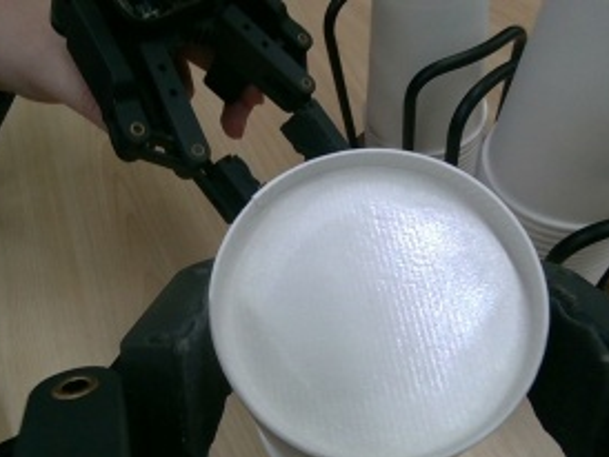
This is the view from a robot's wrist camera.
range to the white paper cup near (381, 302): 79 mm
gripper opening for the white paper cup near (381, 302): 53 mm
